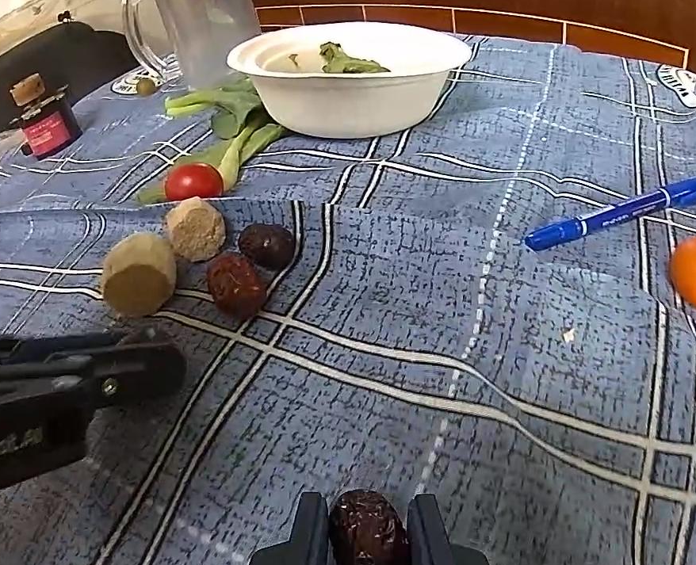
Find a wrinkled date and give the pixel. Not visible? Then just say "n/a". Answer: (369,537)
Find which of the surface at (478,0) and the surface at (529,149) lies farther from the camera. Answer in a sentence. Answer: Ranking the surface at (478,0) and the surface at (529,149) by depth, the farther comes out as the surface at (478,0).
